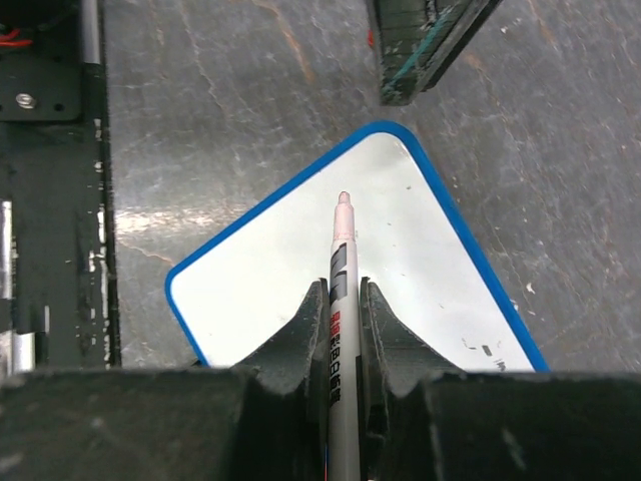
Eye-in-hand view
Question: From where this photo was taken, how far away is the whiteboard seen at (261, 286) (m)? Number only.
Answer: 0.273

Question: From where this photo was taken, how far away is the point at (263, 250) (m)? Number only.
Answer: 0.267

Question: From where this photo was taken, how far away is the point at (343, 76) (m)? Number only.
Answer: 0.394

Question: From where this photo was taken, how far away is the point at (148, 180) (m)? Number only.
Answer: 0.352

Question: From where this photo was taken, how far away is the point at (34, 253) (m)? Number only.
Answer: 0.329

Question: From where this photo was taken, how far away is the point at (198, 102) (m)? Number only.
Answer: 0.369

